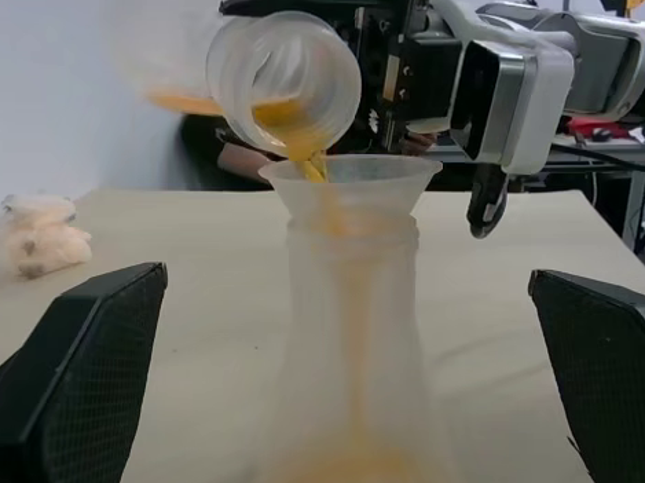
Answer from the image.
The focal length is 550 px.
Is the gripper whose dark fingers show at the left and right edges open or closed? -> It is open, with its two fingers wide apart.
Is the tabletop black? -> No, the tabletop is a pale cream colour.
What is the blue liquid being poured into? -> The liquid is orange; it's going into a translucent bottle through a funnel-shaped top.
Next, the distance between the crumpled white wad at pixel <41, 242> and point <84, 395>. -> 55.0 cm.
